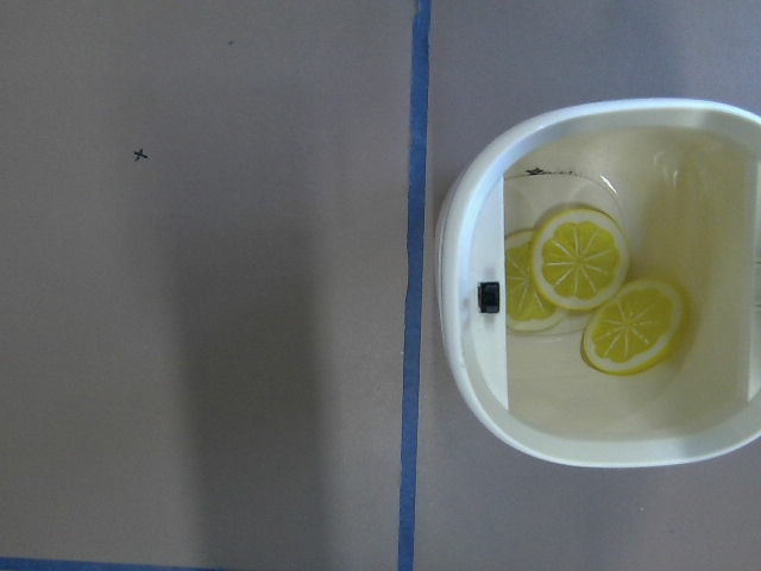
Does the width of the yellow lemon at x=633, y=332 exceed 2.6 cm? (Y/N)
Y
